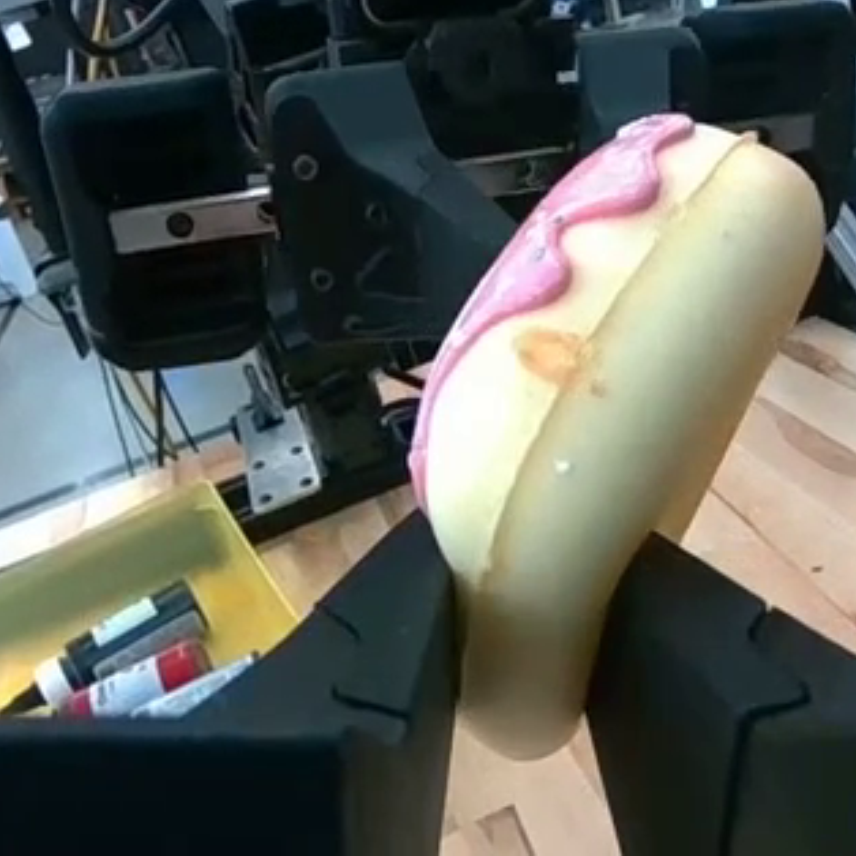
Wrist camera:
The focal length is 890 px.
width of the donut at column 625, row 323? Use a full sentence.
From the image, the width of the donut at column 625, row 323 is estimated at 2.9 cm.
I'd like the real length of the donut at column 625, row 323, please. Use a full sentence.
Measured along its longest side, the donut at column 625, row 323 is about 5.5 cm.
